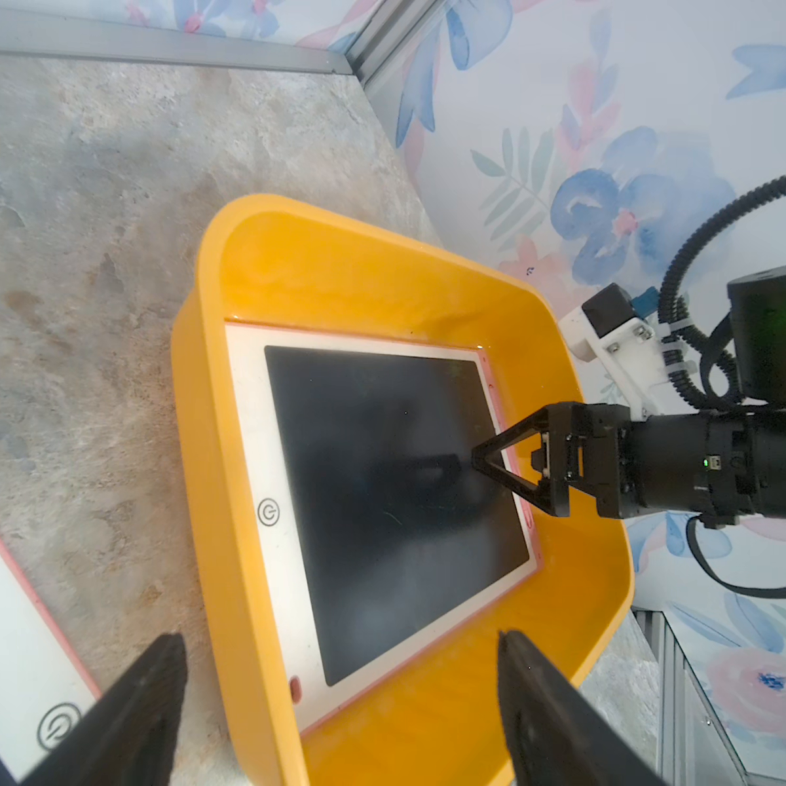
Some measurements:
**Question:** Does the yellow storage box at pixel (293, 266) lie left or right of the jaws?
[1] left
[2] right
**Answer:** [1]

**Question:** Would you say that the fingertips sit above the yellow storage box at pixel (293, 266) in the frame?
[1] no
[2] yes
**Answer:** [1]

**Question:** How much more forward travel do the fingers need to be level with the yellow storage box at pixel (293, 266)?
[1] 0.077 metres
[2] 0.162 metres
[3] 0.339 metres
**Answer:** [2]

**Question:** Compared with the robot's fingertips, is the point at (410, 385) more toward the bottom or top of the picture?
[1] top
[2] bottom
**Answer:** [1]

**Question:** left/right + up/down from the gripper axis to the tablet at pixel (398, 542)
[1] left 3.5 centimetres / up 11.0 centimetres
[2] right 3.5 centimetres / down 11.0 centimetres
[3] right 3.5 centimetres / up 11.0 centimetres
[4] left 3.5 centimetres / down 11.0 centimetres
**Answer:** [2]

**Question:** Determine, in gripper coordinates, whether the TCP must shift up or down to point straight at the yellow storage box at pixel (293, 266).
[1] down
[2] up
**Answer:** [2]

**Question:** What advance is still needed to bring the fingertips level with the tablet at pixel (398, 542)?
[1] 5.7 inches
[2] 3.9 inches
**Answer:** [1]

